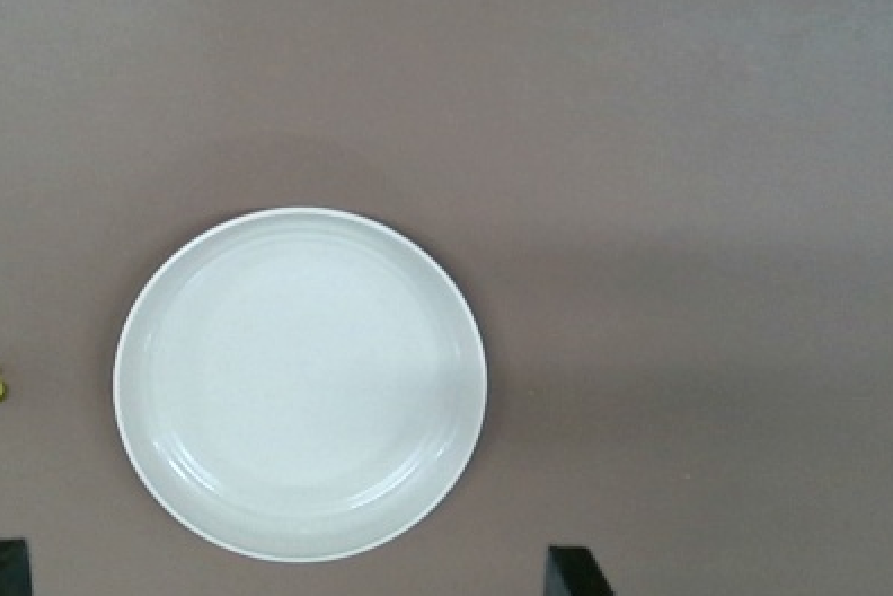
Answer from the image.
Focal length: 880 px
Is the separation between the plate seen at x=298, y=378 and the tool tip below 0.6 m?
yes

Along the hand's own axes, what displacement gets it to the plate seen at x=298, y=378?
0.016 m to the left, 0.049 m down, 0.316 m forward

